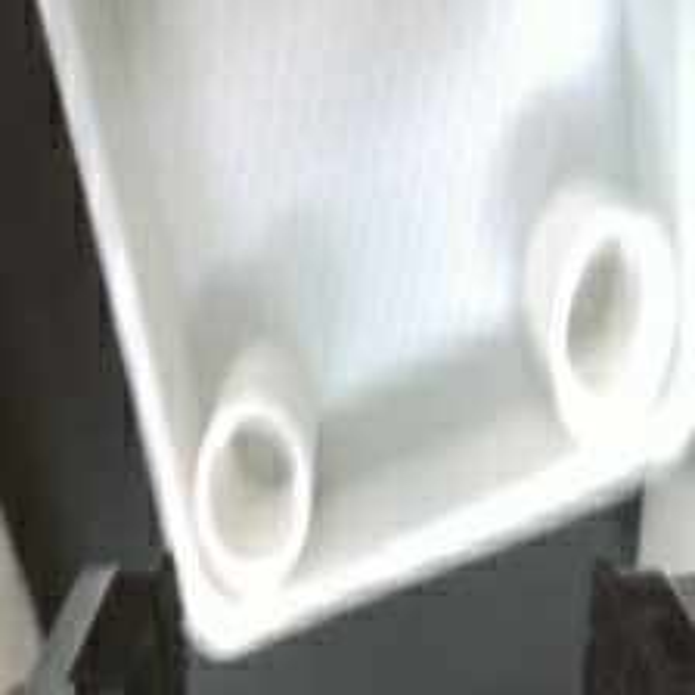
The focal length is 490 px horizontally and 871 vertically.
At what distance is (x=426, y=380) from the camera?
0.563 feet

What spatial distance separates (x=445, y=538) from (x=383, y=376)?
0.039 meters

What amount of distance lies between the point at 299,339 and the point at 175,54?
0.063 metres

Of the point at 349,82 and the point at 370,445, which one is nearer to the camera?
the point at 349,82

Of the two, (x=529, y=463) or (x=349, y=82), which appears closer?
(x=349, y=82)

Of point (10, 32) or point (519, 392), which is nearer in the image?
point (10, 32)

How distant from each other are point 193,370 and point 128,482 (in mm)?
32

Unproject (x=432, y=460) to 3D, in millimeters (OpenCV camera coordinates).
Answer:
(29, 24, 177)

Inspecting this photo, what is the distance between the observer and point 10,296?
6.19 inches

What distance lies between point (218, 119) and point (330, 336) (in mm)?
53

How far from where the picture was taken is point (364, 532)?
0.572ft

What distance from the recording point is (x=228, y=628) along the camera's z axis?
17.5 centimetres

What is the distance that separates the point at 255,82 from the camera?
0.150 m

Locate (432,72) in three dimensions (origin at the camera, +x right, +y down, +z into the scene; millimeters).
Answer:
(25, -47, 154)

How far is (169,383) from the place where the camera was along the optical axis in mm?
162

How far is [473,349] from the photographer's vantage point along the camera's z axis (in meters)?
0.171

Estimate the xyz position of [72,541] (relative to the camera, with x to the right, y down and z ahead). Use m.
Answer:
(-0.099, 0.040, 0.173)

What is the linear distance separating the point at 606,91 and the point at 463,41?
0.153 feet

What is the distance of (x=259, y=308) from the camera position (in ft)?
0.537

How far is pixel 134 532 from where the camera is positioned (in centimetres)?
17.4

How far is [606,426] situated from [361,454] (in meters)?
0.085
